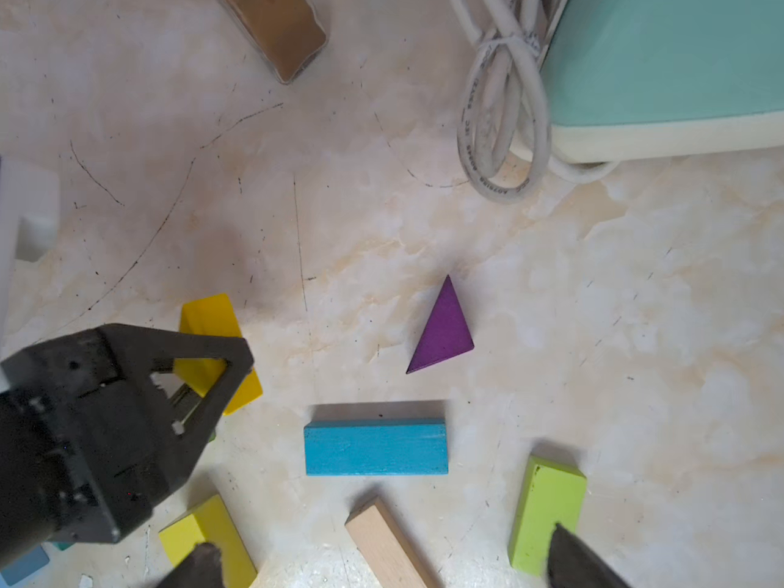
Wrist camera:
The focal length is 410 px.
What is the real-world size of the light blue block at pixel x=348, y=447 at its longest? 0.089 meters
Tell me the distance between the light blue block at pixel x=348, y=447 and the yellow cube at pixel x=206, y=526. 0.104 meters
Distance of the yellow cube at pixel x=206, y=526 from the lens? 0.263 meters
